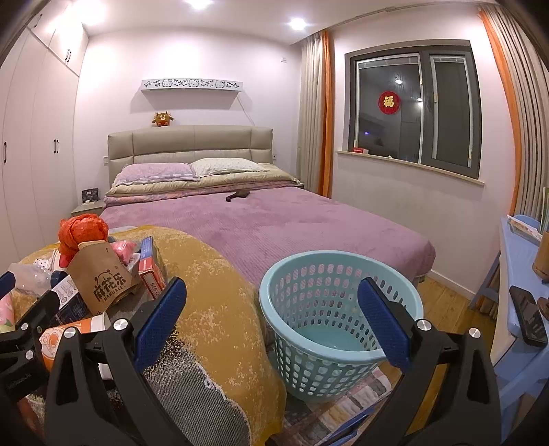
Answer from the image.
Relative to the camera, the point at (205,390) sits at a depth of 14.0 cm.
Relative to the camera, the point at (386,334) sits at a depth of 7.8 cm.
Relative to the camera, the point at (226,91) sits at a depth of 215.3 cm.
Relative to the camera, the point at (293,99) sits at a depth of 261.3 cm.
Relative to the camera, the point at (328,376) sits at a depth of 23.9 cm.
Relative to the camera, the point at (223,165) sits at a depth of 182.7 cm.
